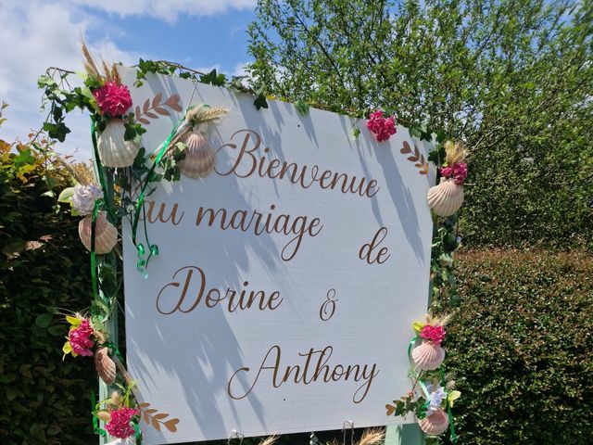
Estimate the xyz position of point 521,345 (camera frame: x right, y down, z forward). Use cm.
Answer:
(156, 85, 322)

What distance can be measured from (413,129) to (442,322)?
3.12 ft

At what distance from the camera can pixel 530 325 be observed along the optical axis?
11.0ft

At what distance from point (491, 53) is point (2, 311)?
744cm

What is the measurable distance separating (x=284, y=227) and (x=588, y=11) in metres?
8.76

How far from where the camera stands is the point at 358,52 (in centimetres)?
635

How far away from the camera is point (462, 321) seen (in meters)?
3.36

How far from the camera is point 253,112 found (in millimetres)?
1952

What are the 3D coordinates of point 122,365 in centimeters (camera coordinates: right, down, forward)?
(-68, 56, 181)

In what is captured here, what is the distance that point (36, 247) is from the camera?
228cm

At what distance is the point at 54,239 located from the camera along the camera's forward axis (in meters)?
2.43

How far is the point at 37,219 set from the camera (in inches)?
94.8

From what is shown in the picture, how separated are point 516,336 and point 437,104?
4082mm

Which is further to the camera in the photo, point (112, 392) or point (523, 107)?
point (523, 107)

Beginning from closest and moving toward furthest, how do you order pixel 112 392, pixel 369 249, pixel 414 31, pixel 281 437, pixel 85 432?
pixel 112 392 → pixel 369 249 → pixel 85 432 → pixel 281 437 → pixel 414 31

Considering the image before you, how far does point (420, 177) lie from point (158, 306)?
137cm

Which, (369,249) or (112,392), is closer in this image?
(112,392)

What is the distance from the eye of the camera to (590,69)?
680cm

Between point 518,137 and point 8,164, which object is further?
point 518,137

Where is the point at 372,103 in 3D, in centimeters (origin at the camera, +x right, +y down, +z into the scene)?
(106, -166, 645)

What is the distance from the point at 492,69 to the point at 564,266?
4.13 meters

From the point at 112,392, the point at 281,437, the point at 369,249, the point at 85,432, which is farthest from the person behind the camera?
the point at 281,437

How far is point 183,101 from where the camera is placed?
183 cm
